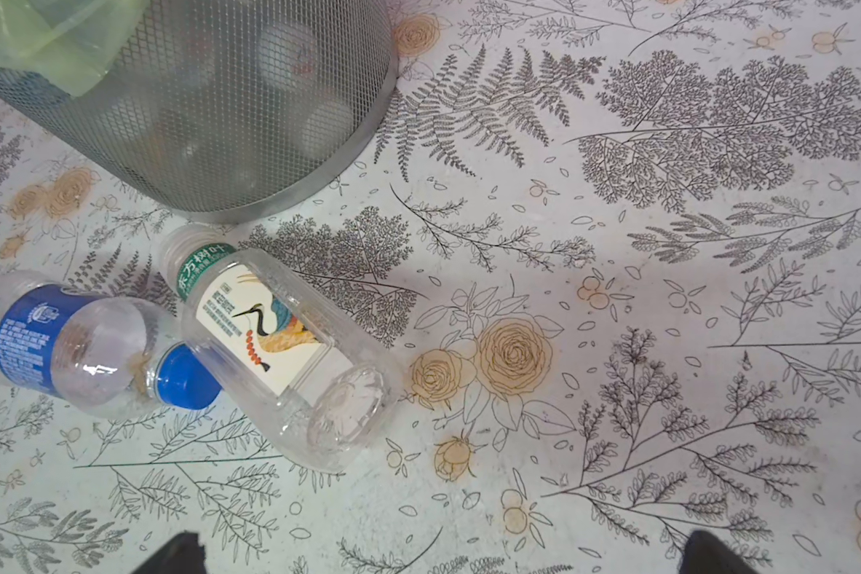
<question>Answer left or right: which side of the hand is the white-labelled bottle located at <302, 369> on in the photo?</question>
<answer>left</answer>
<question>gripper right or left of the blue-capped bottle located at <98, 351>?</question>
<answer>right</answer>
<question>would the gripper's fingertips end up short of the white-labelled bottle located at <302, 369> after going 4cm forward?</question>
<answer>yes</answer>
